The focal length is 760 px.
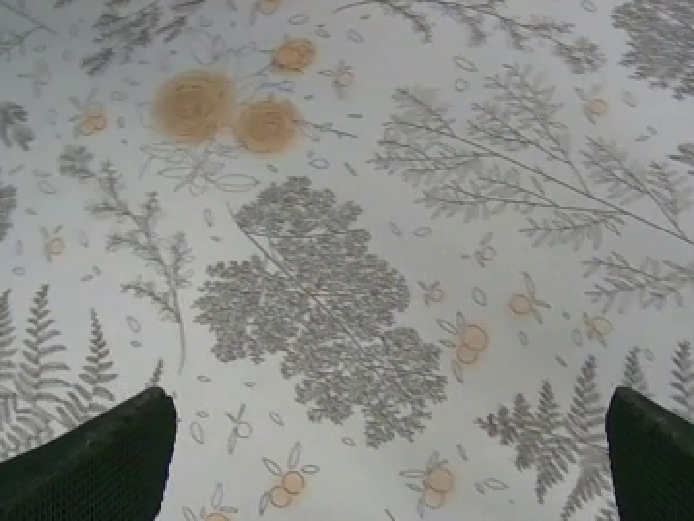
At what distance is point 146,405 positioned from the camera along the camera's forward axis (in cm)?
13.7

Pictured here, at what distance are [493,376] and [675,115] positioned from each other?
14.0cm

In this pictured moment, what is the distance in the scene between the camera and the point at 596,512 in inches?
11.13

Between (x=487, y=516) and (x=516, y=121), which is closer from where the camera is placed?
(x=487, y=516)

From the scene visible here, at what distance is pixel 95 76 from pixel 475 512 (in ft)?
0.920

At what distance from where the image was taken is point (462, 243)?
12.92 inches

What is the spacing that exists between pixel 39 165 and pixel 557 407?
0.272m

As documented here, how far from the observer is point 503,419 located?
30.1 centimetres

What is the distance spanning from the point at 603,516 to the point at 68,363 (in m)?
0.240

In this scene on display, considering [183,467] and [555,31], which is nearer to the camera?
[183,467]

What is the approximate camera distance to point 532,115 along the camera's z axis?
13.39 inches

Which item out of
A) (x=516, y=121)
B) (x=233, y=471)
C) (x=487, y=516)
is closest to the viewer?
(x=487, y=516)

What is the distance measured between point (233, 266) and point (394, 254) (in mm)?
73

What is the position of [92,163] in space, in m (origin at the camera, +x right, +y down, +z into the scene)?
(-0.123, -0.046, 0.381)

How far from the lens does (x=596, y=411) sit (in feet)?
0.966

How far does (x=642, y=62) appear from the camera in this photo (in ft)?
1.105

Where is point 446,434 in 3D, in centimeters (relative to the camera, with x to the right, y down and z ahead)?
(4.1, 7.1, 30.4)

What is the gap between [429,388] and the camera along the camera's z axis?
1.022 feet

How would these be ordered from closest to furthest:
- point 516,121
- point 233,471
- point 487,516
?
point 487,516 → point 233,471 → point 516,121

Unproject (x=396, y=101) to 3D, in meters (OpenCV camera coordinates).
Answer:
(0.023, -0.073, 0.357)

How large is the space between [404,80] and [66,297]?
7.33 inches

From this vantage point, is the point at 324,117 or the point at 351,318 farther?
the point at 324,117

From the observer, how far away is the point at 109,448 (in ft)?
0.386
